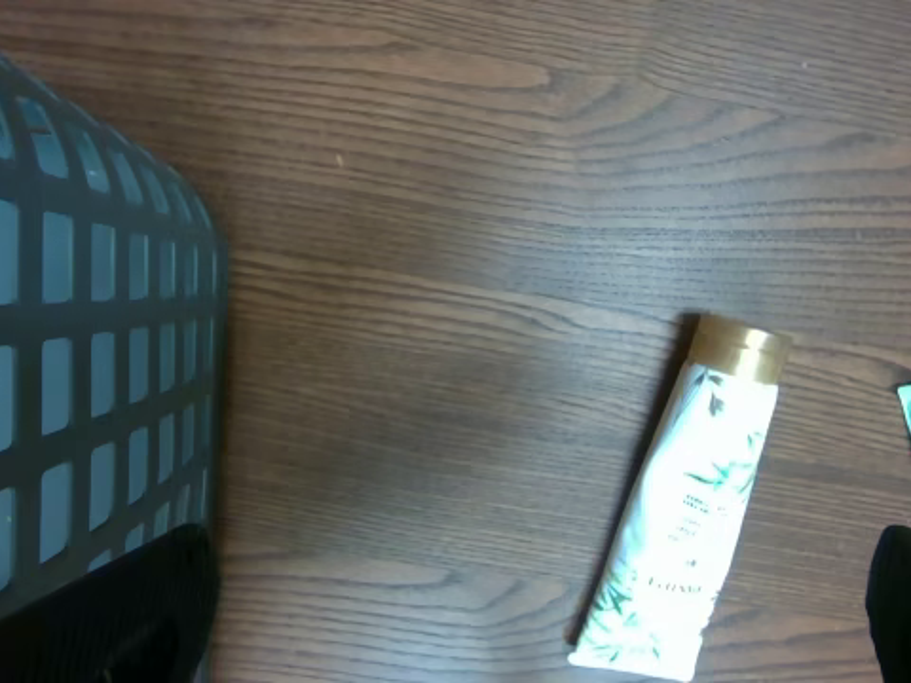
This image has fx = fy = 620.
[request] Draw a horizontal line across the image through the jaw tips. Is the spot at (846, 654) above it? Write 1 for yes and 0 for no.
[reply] 0
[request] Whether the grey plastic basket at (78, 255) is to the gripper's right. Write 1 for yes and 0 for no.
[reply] 0
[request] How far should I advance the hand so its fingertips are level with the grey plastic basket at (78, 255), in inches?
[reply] Approx. 4.0 inches
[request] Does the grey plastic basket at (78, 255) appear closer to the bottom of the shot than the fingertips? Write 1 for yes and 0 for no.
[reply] 0
